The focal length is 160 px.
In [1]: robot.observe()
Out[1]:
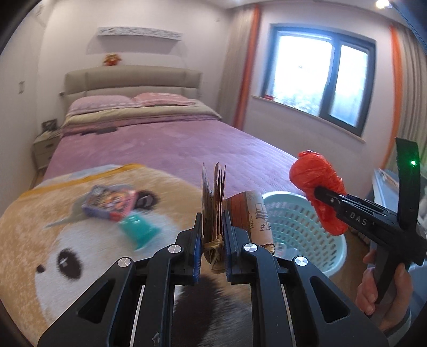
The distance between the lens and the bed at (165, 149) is 38.0 in.
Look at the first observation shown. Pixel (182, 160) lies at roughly 34.4 in from the camera.
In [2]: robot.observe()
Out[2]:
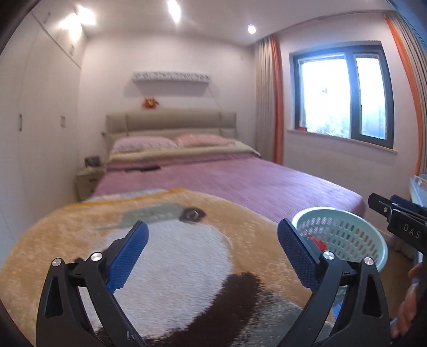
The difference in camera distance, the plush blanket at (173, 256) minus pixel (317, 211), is -6.4 in.
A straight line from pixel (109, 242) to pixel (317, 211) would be 19.3 in long.
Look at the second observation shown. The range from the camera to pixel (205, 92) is 91.6 in.
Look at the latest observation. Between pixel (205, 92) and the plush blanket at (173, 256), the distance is 99.9 in.
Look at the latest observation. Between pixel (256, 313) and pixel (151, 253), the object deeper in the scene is pixel (151, 253).
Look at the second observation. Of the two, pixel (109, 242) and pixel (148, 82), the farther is pixel (148, 82).
